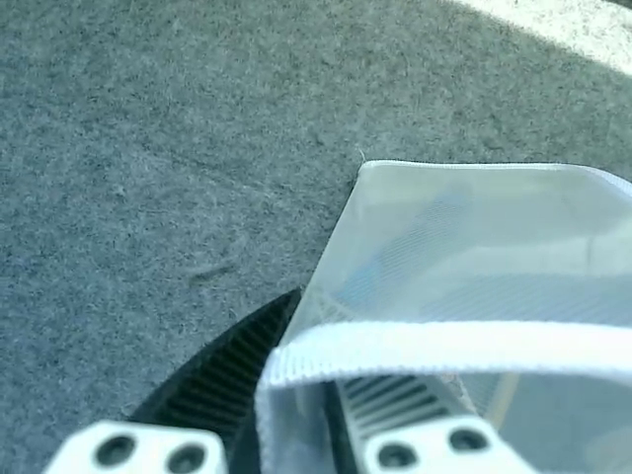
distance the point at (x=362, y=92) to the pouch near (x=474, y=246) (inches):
5
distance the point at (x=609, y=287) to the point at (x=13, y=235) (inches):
14
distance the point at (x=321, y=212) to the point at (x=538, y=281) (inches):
5
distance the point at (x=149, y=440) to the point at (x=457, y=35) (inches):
11
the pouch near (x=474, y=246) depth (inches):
10
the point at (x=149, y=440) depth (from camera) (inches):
3
